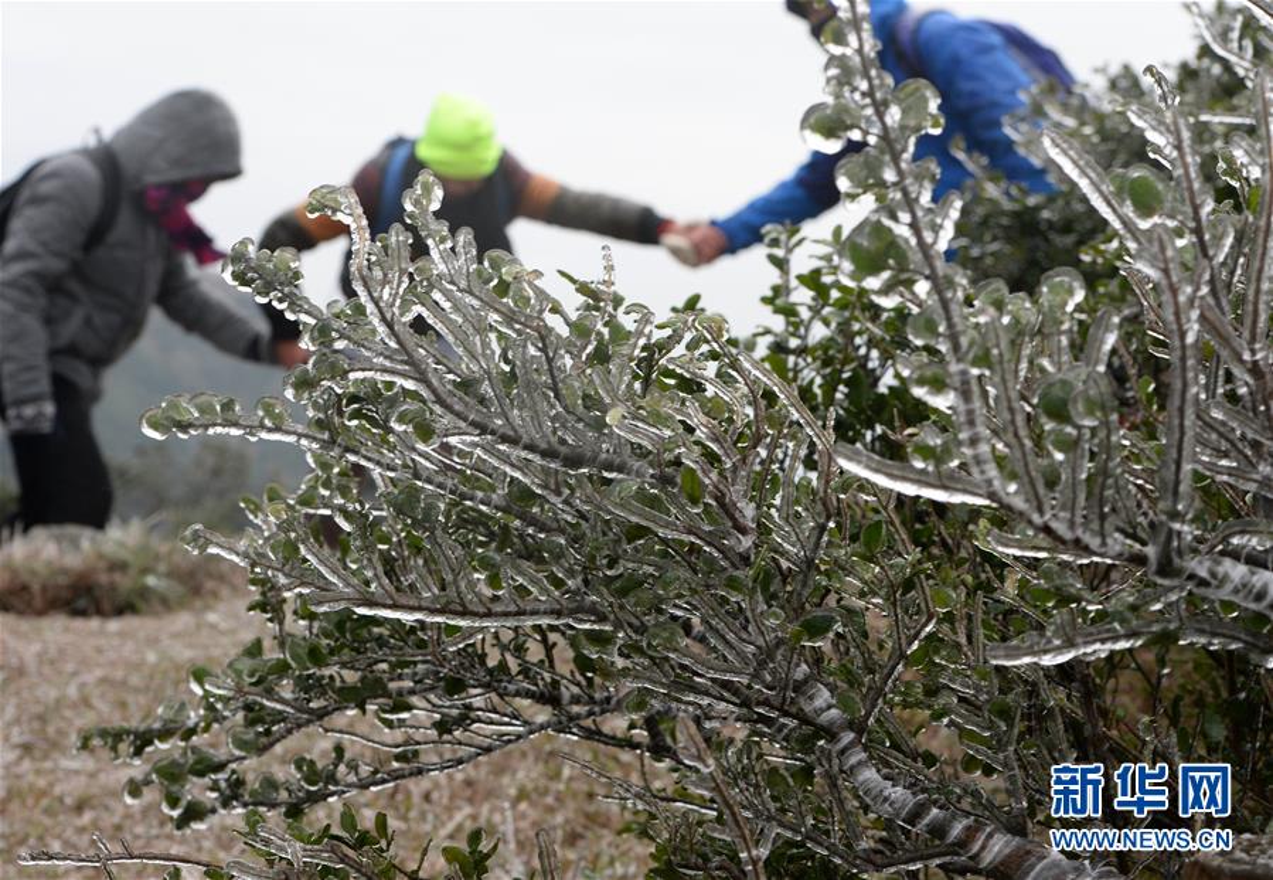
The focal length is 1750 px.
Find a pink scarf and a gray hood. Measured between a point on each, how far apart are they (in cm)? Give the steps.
Pink scarf: pixel (181, 218), depth ≈ 415.9 cm
Gray hood: pixel (180, 140), depth ≈ 415.7 cm
Gap across the image ≈ 18.5 cm
Depth gap = 415.9 - 415.7 = 0.2 cm
Distance = √(gap across the image² + depth gap²) = √(18.5² + 0.2²) = 18.5 cm
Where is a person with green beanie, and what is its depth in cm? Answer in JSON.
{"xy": [466, 193], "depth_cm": 364.8}
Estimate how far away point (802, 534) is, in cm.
144.0
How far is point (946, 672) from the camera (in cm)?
149.8
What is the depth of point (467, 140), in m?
3.609
